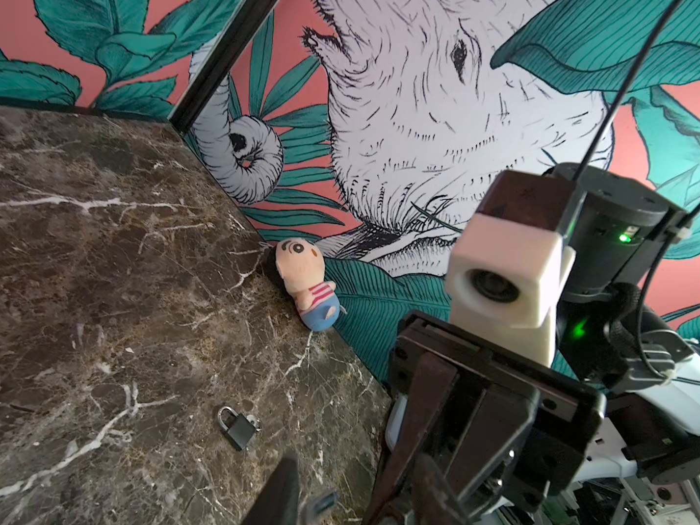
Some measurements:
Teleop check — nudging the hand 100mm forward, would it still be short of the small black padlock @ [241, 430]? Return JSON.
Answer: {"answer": true}
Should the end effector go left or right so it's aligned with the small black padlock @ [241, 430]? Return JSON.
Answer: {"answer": "left"}
